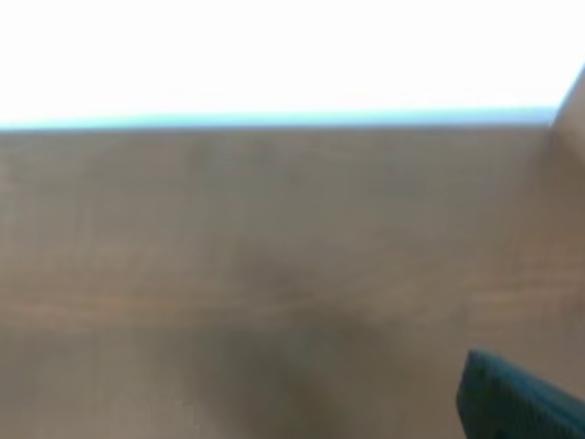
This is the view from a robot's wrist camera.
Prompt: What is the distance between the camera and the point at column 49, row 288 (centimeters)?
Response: approximately 48.2 centimeters

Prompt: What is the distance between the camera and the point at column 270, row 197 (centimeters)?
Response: approximately 61.8 centimeters

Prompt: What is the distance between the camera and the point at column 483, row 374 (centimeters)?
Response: approximately 9.5 centimeters

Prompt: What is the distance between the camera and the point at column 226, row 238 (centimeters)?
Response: approximately 56.2 centimeters

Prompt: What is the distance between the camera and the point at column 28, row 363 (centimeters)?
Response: approximately 42.4 centimeters

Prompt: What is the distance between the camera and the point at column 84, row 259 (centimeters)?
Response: approximately 51.5 centimeters

